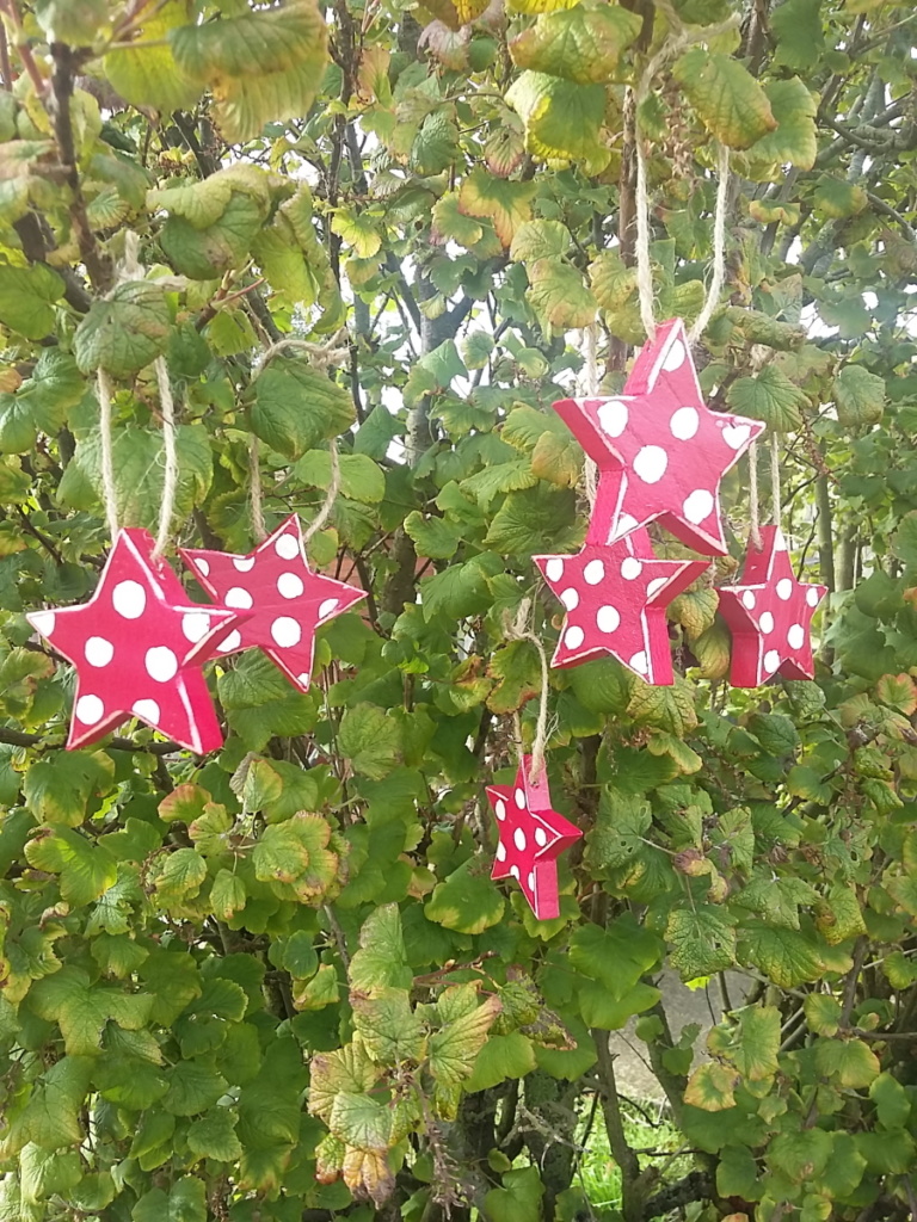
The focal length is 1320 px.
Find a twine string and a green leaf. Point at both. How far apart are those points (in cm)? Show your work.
Twine string: at (541, 724), depth ≈ 68.5 cm
Green leaf: at (86, 1008), depth ≈ 71.9 cm
Gap in the image plane ≈ 29.2 cm
Depth gap = 71.9 - 68.5 = 3.4 cm
Straight-line distance = √(gap in the image plane² + depth gap²) = √(29.2² + 3.4²) = 29.4 cm
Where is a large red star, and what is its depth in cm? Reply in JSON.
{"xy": [659, 449], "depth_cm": 55.7}
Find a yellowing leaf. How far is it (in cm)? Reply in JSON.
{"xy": [725, 97], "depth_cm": 53.7}
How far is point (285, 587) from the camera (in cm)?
64.0
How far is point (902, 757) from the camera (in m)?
0.88
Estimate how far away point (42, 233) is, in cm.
56.4
